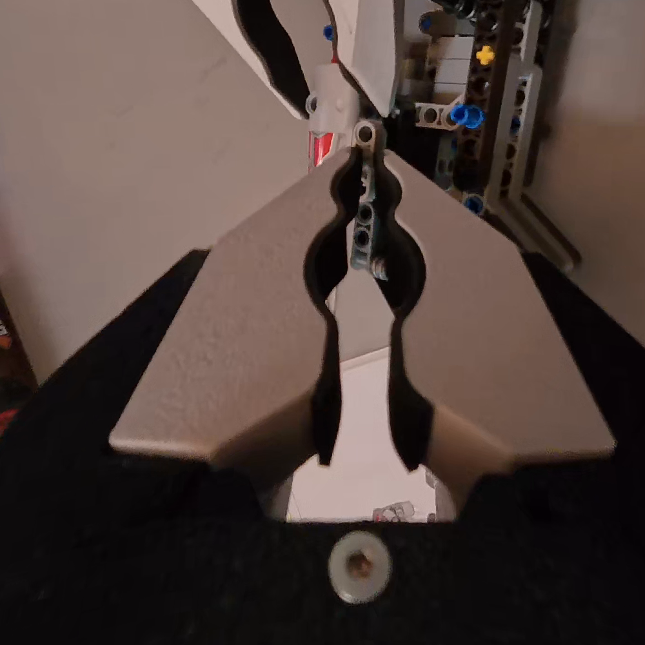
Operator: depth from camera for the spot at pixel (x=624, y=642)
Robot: about 5.0 centimeters
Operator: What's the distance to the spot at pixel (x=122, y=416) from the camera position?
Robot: about 7.4 centimeters
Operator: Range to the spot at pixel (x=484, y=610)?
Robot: about 5.3 centimeters
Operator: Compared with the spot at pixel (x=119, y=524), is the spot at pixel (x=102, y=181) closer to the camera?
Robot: no
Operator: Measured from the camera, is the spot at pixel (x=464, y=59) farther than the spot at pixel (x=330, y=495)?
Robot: no
